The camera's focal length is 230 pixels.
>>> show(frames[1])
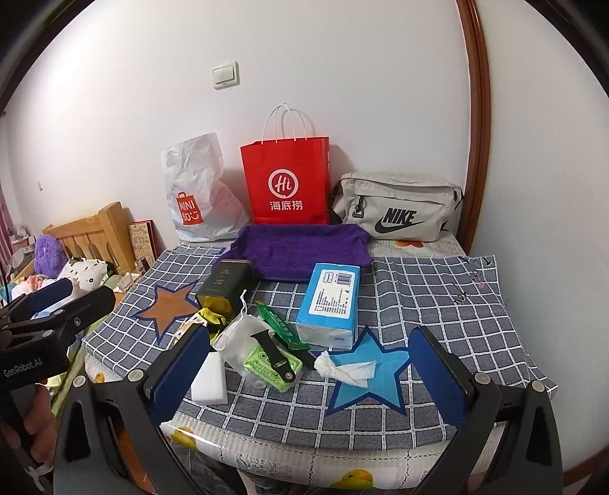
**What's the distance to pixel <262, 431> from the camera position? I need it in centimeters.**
24.8cm from the camera.

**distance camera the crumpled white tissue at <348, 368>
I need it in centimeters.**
The camera is 32.1cm from the crumpled white tissue at <348, 368>.

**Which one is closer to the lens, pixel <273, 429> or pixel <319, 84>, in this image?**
That's pixel <273, 429>.

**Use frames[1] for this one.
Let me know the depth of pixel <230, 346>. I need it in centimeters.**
About 32.6cm from the camera.

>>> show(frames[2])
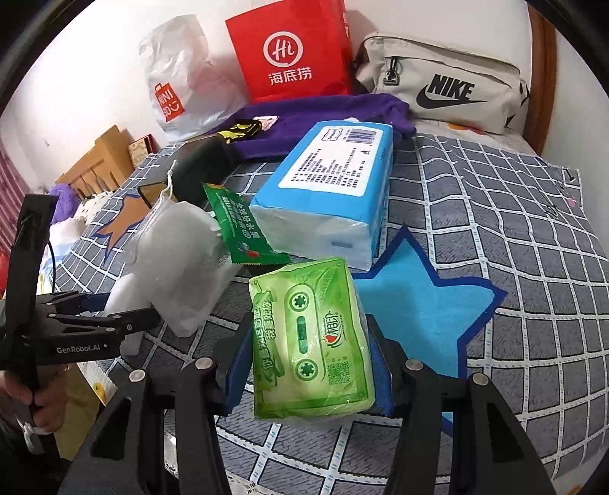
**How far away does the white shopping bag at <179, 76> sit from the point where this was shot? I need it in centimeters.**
The white shopping bag at <179, 76> sits about 32.5cm away.

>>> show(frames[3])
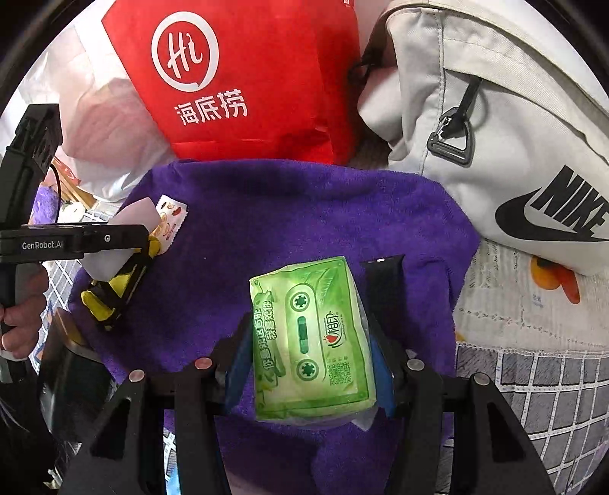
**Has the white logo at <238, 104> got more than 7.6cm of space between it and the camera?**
yep

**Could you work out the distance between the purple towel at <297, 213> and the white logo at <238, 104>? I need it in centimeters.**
approx 10.8cm

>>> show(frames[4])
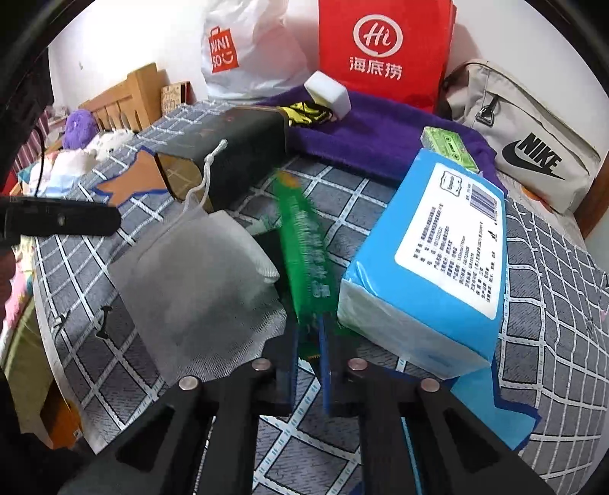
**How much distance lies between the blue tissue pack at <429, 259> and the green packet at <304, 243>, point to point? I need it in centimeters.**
Straight line: 7.2cm.

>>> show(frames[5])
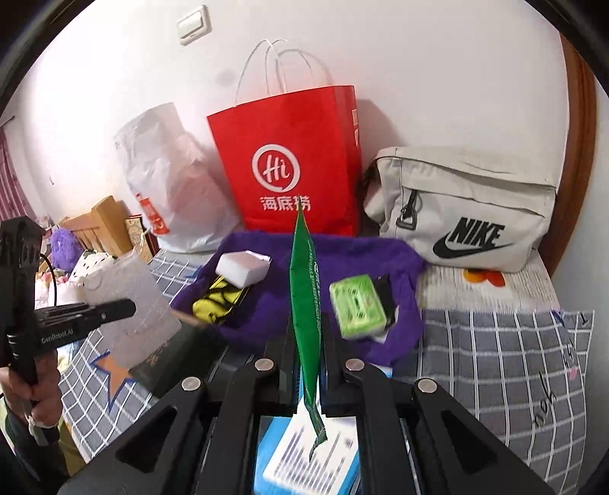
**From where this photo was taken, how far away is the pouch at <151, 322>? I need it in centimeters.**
21.0cm.

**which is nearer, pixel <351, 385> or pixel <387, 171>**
That would be pixel <351, 385>.

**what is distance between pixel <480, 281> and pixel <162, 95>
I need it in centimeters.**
Close to 80.8cm.

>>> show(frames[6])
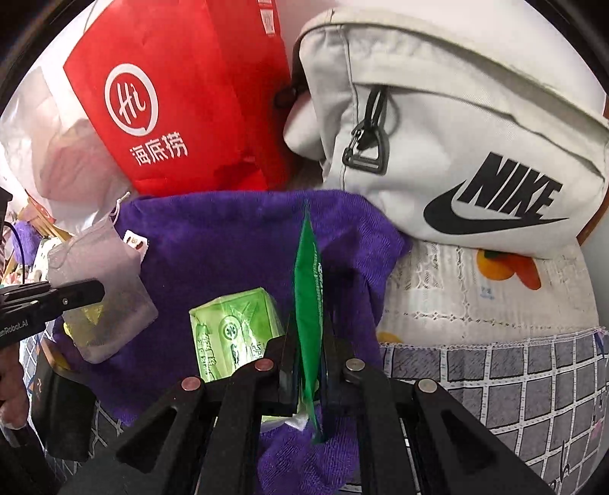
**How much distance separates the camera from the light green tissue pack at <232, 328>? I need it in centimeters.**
The depth is 12.1cm.

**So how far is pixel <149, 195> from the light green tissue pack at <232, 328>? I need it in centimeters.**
My estimate is 23.8cm.

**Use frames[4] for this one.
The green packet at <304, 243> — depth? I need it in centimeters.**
Somewhere near 14.1cm.

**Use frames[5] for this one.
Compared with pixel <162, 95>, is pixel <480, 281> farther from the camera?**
nope

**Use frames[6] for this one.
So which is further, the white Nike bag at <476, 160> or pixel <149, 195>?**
Pixel <149, 195> lies farther out.

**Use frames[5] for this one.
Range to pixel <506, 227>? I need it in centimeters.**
Estimated at 25.9cm.

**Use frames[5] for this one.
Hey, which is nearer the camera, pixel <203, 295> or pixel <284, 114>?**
Pixel <284, 114> is in front.

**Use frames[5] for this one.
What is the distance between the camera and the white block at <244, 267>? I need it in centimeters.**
Looks like 31.1cm.

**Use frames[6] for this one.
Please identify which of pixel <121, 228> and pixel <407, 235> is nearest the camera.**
Pixel <407, 235> is nearer.

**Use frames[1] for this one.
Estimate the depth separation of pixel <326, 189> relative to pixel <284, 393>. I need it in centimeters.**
Close to 33.1cm.

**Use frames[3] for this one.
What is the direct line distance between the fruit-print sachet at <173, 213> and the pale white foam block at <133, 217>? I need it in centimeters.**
Estimated: 7.0cm.

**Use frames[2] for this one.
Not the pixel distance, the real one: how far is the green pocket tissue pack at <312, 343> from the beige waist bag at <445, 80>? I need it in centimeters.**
46.6cm

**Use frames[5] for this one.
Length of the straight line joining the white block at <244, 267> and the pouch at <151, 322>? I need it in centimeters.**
It comes to 14.5cm.

